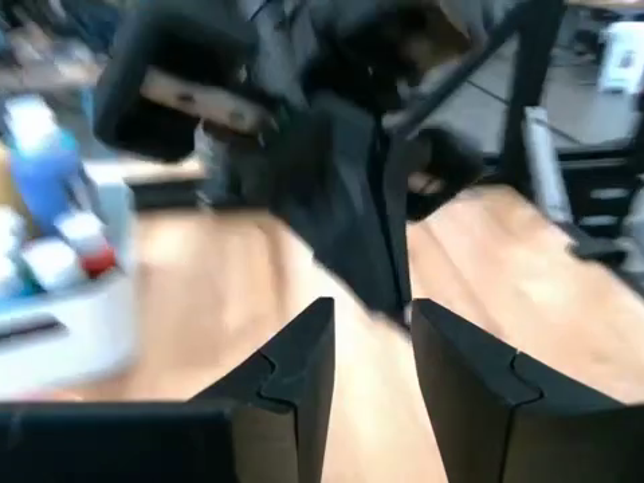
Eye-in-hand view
The scene depth at the surface at (x=361, y=333) is 14.4in.
The Euclidean distance from the surface at (x=439, y=38) to the surface at (x=384, y=381) measures 9.3in.
With the surface at (x=400, y=34) set to zero depth, the surface at (x=593, y=313) sits at 7.9in.
The surface at (x=439, y=38) has a depth from the camera of 7.0in.
